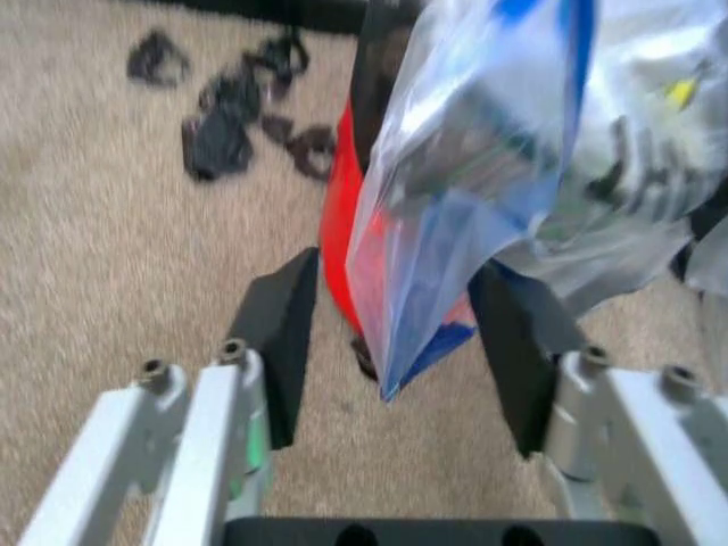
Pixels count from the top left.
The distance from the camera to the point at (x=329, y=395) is 0.361 m.
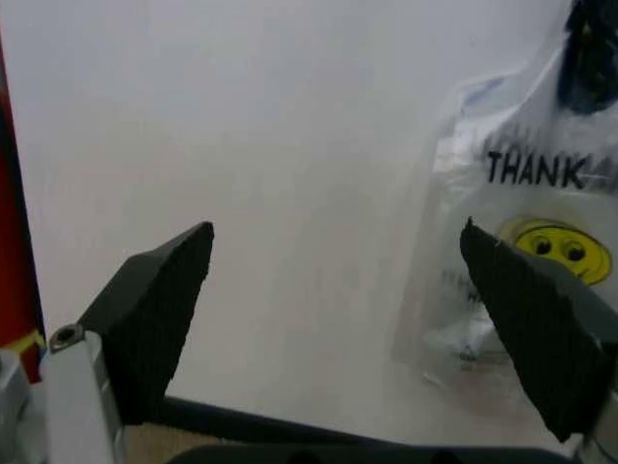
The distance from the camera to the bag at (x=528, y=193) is 0.423 m.
